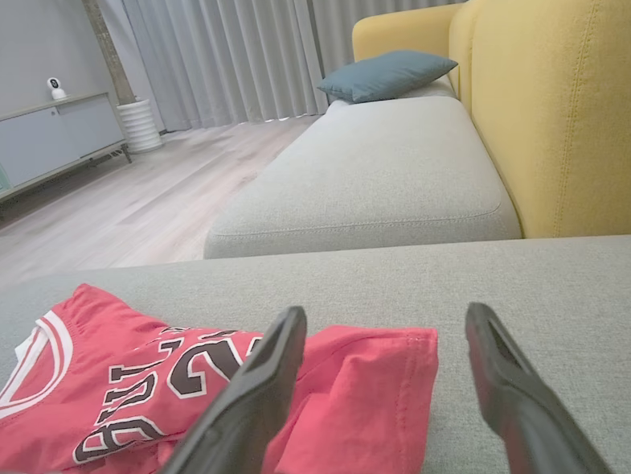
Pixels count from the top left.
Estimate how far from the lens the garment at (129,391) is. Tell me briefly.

Roughly 11.0 in from the viewpoint.

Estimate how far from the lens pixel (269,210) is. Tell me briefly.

Roughly 28.6 in from the viewpoint.

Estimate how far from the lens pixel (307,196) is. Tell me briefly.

Roughly 28.8 in from the viewpoint.

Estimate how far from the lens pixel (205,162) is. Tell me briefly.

Roughly 110.5 in from the viewpoint.

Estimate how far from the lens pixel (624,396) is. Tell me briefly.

Roughly 8.2 in from the viewpoint.

